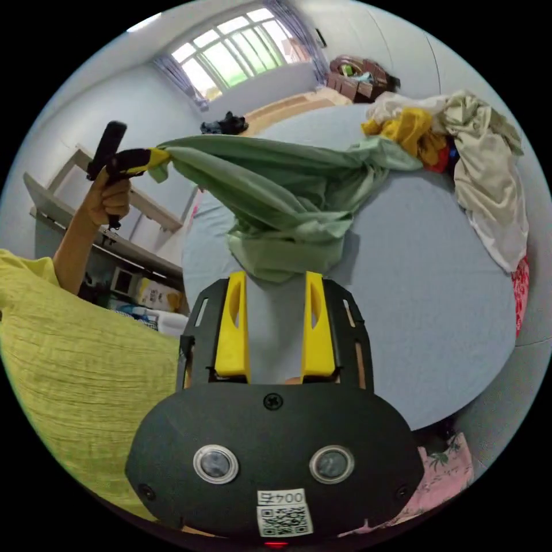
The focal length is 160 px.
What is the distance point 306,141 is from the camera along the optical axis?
1.919ft

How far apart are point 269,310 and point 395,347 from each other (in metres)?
0.31

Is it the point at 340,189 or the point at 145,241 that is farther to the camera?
the point at 145,241

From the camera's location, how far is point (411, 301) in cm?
28.5

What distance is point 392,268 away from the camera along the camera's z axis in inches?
12.67

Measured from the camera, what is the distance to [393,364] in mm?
260

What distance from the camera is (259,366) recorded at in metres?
0.37

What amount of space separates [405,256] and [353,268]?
14.0 centimetres

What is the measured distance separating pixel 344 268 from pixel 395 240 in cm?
15.9

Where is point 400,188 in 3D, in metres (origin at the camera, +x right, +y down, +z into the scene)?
(0.381, -0.285, 0.363)

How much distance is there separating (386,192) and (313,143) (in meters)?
0.43

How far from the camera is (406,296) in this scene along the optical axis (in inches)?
11.52

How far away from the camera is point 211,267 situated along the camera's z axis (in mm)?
547

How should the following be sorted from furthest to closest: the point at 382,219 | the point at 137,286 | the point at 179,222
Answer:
1. the point at 179,222
2. the point at 137,286
3. the point at 382,219

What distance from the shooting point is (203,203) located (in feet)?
2.35

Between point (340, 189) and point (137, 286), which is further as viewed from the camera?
point (137, 286)

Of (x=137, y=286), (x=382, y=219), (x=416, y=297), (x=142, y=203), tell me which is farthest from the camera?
(x=142, y=203)

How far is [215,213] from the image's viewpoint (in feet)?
2.13

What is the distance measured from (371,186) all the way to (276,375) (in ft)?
1.89

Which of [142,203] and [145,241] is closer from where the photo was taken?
[142,203]

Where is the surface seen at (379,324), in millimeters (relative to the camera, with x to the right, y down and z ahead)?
(221, 93, 300)

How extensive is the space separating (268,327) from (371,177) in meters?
0.51

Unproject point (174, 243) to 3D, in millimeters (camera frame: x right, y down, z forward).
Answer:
(-1831, -677, 2502)
